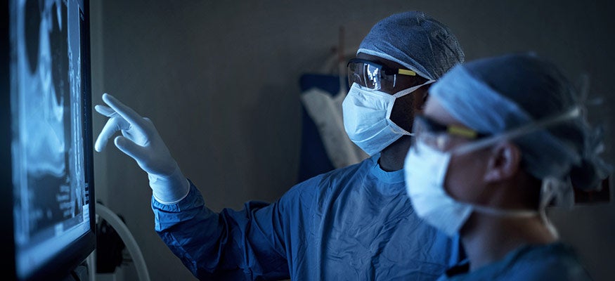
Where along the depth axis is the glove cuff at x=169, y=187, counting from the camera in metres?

About 1.36 metres

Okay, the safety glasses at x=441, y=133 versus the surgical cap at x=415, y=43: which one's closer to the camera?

The safety glasses

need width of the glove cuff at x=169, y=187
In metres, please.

About 0.07 metres

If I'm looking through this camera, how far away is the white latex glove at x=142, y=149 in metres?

About 1.29 metres

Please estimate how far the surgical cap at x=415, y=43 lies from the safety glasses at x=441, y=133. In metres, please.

About 0.43 metres

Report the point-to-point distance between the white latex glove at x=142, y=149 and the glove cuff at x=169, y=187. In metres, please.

About 0.11 metres

